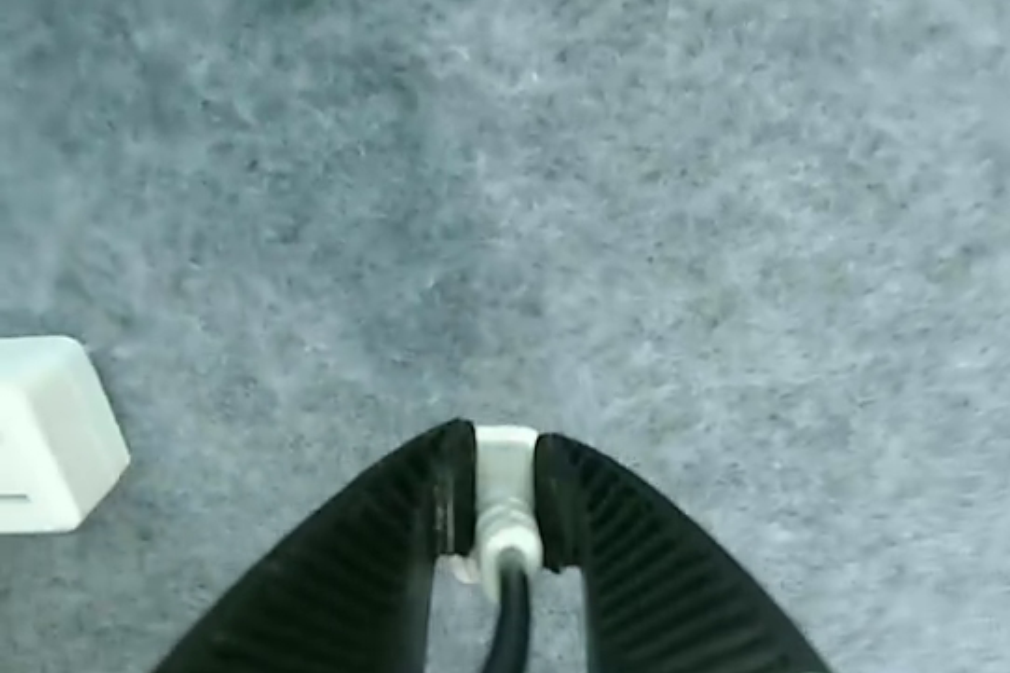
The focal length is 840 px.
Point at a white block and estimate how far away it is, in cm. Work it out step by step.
Position in the image: (47, 439)
Opposite edges: (65, 336), (65, 530)
Size in pixels = 530 - 336 = 194 px
Actual size: about 4.2 cm
Distance = focal length * actual size / size in pixels = 840 * 4.2 / 194 = 18.2 cm
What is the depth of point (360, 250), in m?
0.171
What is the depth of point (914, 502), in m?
0.190
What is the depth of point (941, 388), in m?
0.177
